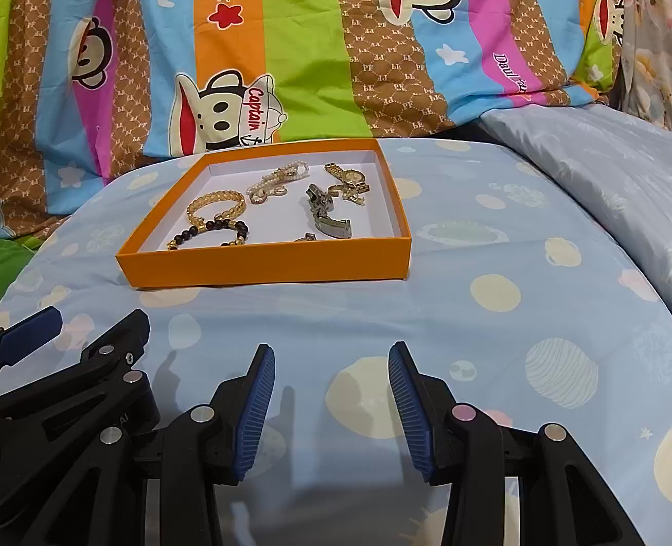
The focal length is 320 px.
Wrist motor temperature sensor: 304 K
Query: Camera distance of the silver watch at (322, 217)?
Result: around 249 mm
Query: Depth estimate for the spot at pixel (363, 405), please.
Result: around 140 mm
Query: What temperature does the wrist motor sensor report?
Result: 304 K
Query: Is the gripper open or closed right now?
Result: It is open.
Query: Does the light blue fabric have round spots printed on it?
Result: Yes, the light blue fabric has round spots on it.
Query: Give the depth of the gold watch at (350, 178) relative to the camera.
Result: around 302 mm
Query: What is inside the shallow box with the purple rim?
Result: The box's rim is orange, not purple, and it holds bracelets and watches.
